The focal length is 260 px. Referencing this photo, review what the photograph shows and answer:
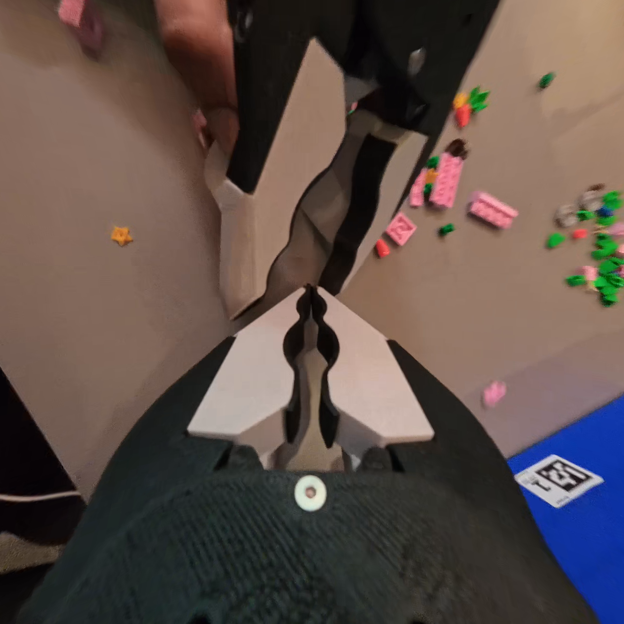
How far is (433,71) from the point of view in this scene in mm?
91

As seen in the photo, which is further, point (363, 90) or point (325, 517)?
point (363, 90)

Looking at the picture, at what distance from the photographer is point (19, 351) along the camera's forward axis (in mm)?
140

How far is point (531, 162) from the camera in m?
0.199

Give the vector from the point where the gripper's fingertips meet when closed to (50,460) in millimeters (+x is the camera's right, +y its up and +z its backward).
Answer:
(-156, -103, -4)

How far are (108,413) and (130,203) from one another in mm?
120

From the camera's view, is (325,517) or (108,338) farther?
(108,338)

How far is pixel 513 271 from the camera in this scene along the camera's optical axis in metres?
0.202

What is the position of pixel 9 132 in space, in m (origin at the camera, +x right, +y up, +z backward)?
(-0.153, 0.091, -0.133)

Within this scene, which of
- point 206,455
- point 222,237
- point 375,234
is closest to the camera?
point 206,455

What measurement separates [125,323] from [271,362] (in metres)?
0.115

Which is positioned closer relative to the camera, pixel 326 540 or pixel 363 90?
pixel 326 540

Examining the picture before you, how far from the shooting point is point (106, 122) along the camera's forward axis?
141 millimetres

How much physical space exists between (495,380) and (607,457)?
0.079m

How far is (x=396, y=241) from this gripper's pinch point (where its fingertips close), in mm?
71

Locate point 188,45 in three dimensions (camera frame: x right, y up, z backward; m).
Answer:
(-0.036, 0.077, -0.076)

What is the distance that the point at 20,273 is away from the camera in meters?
0.138

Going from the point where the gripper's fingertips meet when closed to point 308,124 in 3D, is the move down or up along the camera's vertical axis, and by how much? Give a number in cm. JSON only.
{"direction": "up", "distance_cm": 4.1}

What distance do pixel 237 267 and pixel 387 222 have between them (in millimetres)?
85

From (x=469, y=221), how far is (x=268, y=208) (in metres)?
0.170

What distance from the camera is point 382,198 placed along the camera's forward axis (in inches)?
4.85

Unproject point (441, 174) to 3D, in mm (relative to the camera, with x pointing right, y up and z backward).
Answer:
(87, 92, -176)

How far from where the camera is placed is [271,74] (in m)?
0.064

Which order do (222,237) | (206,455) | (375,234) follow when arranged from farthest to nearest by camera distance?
(375,234), (222,237), (206,455)

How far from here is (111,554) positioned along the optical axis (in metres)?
0.042

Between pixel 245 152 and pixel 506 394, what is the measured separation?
0.246m

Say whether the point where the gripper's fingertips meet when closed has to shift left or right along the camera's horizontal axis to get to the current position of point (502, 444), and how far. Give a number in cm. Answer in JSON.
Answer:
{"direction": "right", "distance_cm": 15.2}
